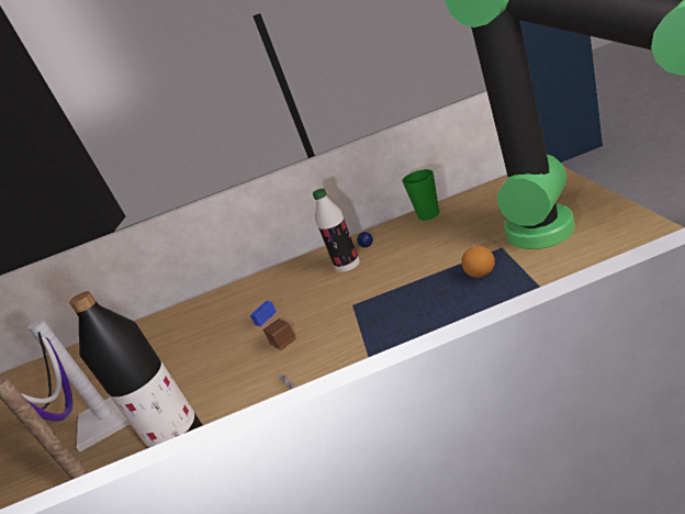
The cup near 423,193 lies at roughly one hundred thirty-one centimetres from the camera.
The bottle near 335,233 lies at roughly one hundred twenty-two centimetres from the camera.
The block near 262,313 lies at roughly one hundred nineteen centimetres from the camera.
The surface at 114,353 lies at roughly eighty-one centimetres from the camera.
The surface at 433,509 lies at roughly fifty-one centimetres from the camera.
The surface at 497,146 lies at roughly one hundred forty-nine centimetres from the camera.
distance from the bottle near 335,233 to the surface at 433,509 is roughly seventy-eight centimetres
Between the surface at 458,188 and the surface at 269,337, the one lying at greater depth is the surface at 458,188.
